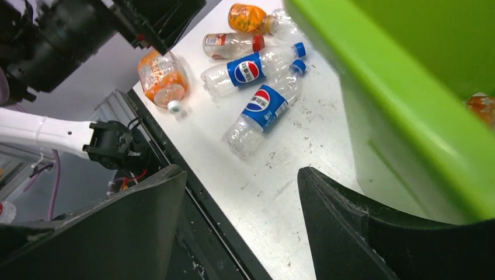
Is the label @ (267, 105) located at the right of the gripper, in this picture? Write 1 for yes and 0 for no.
=> 1
Looking at the image, how far left or right of the fingertips is the bin @ (437, 154) in millimeters?
=> Right by 57 millimetres
Project the fingertip-to-Pepsi bottle @ (277, 93) vector onto the approach axis: how long is it in millimeters?
=> 313 millimetres
How far ahead of your fingertips is the label @ (267, 105), counting only the way the gripper faces in millimeters?
=> 288 millimetres
How far left or right should I steer the arm to line up with the Pepsi bottle @ (277, 93) in millimeters?
=> Right by 67 millimetres
